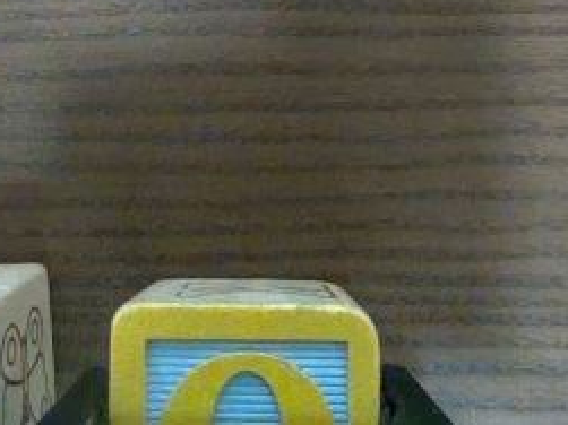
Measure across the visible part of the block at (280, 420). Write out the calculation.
Actual span ≈ 2.9 cm
Edges: (112, 420), (379, 420)
Span in the image = 379 - 112 = 267 px
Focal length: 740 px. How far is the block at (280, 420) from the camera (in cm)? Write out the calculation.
Depth = focal length · actual span / span in the image = 740 · 2.9 / 267 = 8.0 cm
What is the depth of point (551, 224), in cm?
11.1
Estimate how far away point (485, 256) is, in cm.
11.1
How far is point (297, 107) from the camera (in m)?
0.111
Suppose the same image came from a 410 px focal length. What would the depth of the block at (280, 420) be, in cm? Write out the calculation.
Depth = focal length · actual span / span in the image = 410 · 2.9 / 267 = 4.5 cm
